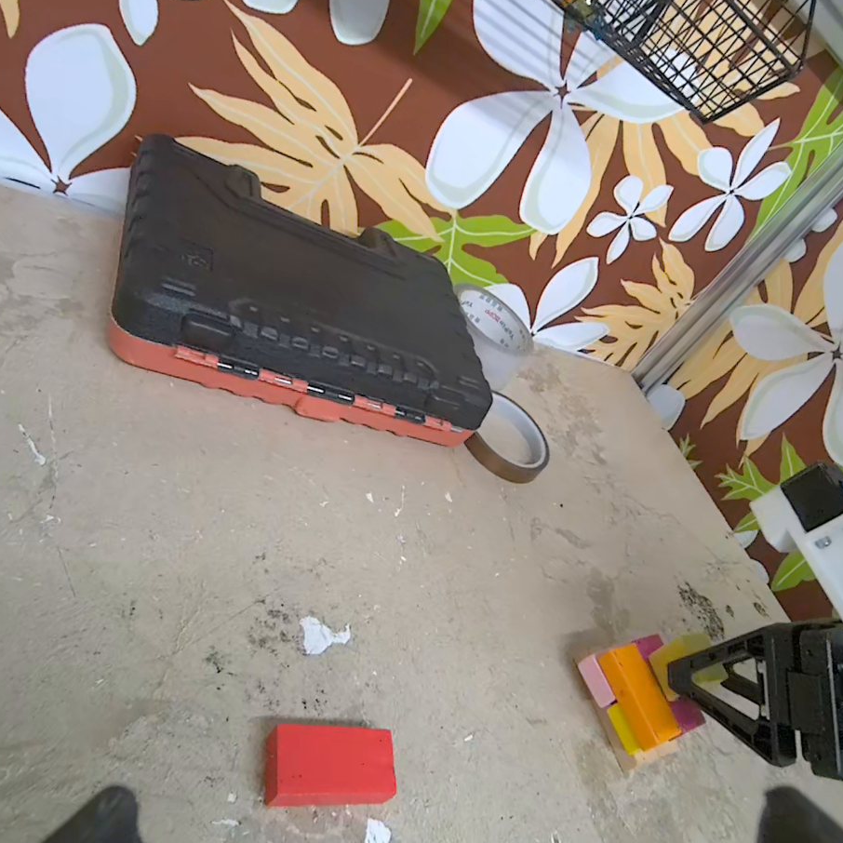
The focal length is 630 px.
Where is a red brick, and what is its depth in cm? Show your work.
Pixel: (328, 763)
Edge pixels: (264, 765), (394, 765)
Size in the image = 394 - 264 = 130 px
Real size ~ 6.2 cm
Distance = focal length * real size / size in the image = 630 * 6.2 / 130 = 30.0 cm
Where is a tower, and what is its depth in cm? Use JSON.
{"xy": [637, 698], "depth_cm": 39.2}
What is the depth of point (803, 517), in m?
0.344
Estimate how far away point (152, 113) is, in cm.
45.9
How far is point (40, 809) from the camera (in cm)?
23.6
